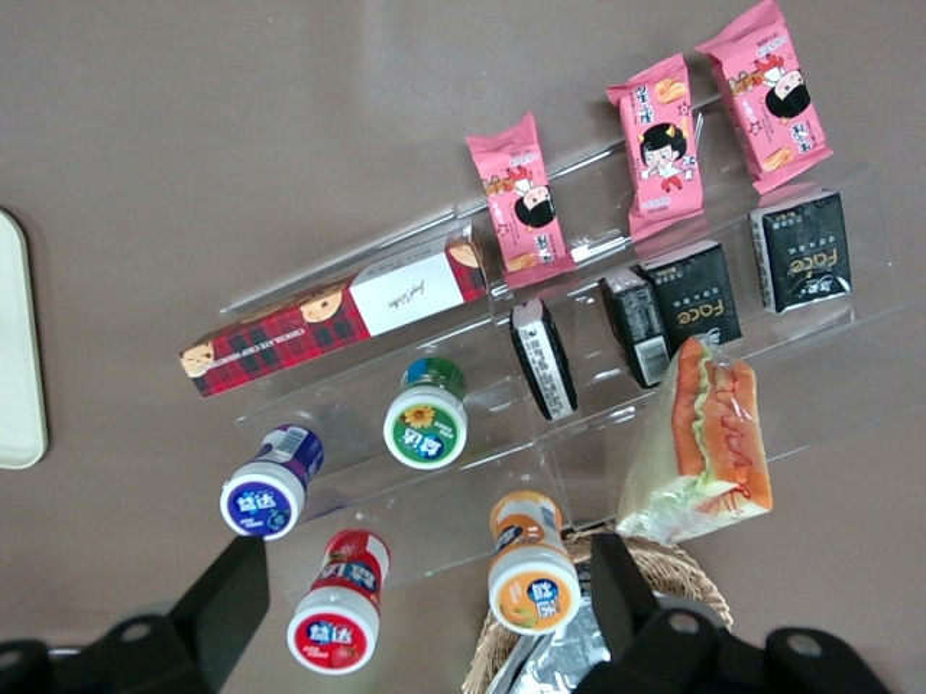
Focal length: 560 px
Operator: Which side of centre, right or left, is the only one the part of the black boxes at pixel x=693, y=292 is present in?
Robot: Right.
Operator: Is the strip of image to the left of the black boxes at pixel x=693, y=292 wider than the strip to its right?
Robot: Yes.
